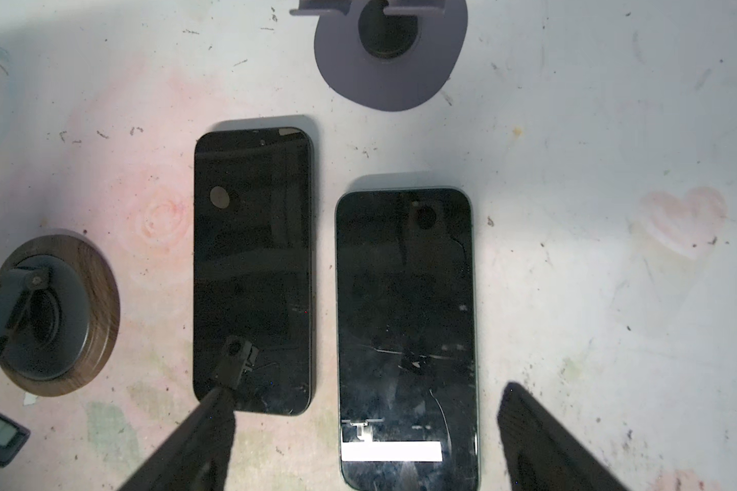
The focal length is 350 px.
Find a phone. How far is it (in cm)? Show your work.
Pixel: (405, 297)
Opposite edges: (338, 345), (474, 343)
Size in the image = √((474 − 338)² + (345 − 343)²) = 136 px
Physical size ≈ 7.1 cm
Distance = focal length × physical size ÷ size in the image = 350 × 7.1 ÷ 136 = 18.3 cm
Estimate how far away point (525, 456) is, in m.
0.08
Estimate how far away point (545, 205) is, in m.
0.18
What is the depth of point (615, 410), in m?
0.17
